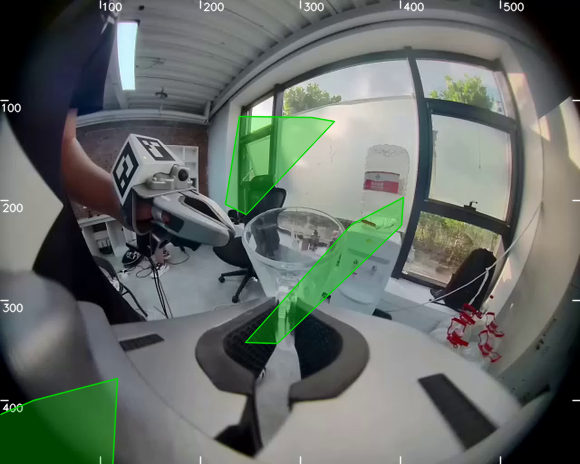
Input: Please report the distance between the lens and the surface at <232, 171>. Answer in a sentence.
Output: The picture puts the surface at <232, 171> at a depth of 7.7 feet.
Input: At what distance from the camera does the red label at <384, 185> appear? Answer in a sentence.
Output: From where the picture was taken, the red label at <384, 185> is about 2.0 feet away.
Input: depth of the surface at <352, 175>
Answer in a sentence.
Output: The camera depth at the surface at <352, 175> is 4.2 feet.
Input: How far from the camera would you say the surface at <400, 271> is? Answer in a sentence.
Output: From the viewpoint of this photo, the surface at <400, 271> is 3.3 feet away.
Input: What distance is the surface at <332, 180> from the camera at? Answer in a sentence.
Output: The camera sees the surface at <332, 180> at a depth of 4.6 feet.
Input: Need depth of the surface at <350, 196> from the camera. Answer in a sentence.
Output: From where the picture was taken, the surface at <350, 196> is about 4.3 feet away.
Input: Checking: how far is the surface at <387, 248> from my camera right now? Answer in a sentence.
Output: Relative to the camera, the surface at <387, 248> sits at a depth of 2.0 feet.
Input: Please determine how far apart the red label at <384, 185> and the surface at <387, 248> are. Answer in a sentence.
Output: The red label at <384, 185> and the surface at <387, 248> sit about 1.1 feet from each other.
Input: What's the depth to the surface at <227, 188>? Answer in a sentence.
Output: The camera is separated from the surface at <227, 188> by 7.8 feet.
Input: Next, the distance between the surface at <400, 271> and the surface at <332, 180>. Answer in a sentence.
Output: Measured in 3D, the distance from the surface at <400, 271> to the surface at <332, 180> is 3.7 feet.
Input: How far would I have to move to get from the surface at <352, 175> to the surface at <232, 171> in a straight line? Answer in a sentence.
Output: The actual distance between the surface at <352, 175> and the surface at <232, 171> is close to 6.9 feet.
